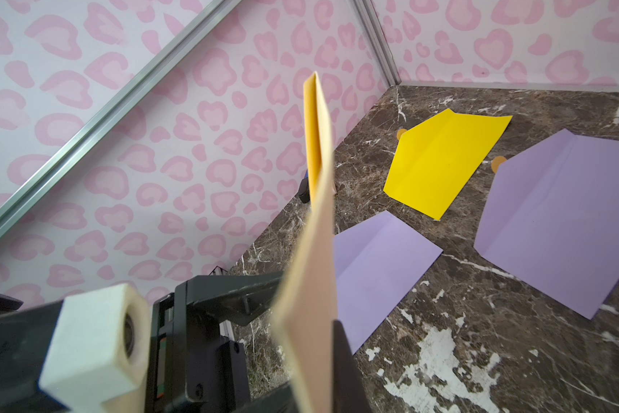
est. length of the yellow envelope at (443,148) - 21.1 cm
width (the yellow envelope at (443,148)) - 14.1 cm
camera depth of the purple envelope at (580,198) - 30.5 cm
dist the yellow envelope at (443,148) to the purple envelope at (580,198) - 20.8 cm
